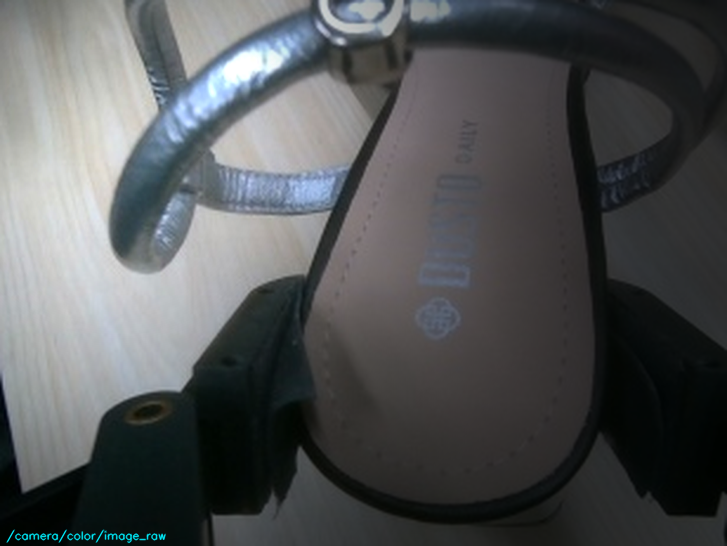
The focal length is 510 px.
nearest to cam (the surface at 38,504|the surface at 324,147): The surface at 38,504.
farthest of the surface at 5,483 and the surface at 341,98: The surface at 5,483.
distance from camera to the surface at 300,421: 8.3 cm.
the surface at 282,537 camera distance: 14.4 cm.
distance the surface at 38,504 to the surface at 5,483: 22.0 cm.
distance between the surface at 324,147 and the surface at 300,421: 11.9 cm.
